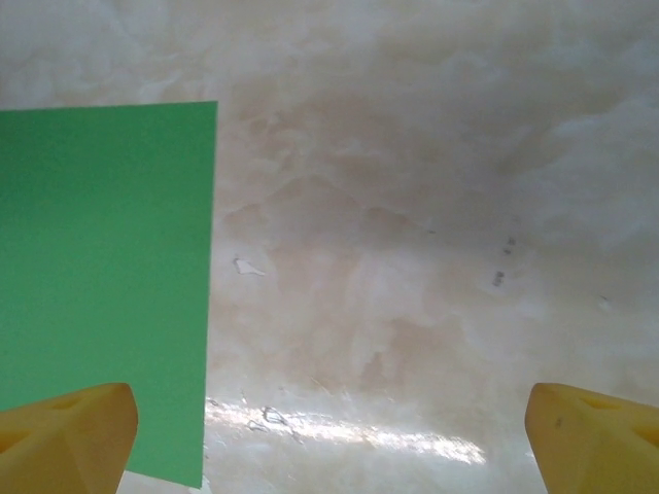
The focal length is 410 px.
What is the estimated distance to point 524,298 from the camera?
0.539 feet

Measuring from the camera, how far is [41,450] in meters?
0.065

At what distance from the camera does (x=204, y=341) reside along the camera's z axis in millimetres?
203

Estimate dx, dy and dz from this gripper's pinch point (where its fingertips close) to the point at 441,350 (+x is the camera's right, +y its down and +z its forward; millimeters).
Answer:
(47, 7, 80)

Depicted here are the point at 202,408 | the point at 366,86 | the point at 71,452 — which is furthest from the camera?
the point at 202,408

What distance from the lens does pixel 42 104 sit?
22.6cm

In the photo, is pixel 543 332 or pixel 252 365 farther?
pixel 252 365

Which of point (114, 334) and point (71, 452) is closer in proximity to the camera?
point (71, 452)

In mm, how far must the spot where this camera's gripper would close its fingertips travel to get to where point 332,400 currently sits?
99

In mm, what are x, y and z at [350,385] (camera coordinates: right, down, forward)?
(9, 61, 184)

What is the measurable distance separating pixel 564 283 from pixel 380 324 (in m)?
0.076

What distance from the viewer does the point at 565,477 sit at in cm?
8.1

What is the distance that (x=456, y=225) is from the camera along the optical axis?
17.1 cm

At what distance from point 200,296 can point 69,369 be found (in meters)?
0.095

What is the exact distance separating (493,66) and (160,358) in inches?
8.22

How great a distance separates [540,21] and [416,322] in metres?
0.133

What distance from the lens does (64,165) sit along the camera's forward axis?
0.731ft

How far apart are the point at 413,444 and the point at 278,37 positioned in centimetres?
19.5

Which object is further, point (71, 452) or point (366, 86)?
point (366, 86)

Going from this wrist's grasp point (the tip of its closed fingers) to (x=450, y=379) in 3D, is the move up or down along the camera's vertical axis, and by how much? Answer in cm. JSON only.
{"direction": "down", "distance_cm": 1.9}

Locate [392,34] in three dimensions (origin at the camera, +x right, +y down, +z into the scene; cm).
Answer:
(2.8, -9.5, 17.5)

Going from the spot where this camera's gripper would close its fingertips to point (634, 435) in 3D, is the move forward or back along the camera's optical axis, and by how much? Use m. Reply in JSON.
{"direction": "back", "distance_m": 0.026}

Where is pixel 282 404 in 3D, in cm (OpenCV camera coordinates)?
(-2.2, 7.3, 19.3)

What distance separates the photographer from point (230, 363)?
19.9cm

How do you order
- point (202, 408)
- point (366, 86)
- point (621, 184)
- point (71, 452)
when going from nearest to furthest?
point (71, 452) → point (621, 184) → point (366, 86) → point (202, 408)

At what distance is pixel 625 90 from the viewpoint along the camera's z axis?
0.154 meters

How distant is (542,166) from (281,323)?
13.1 cm
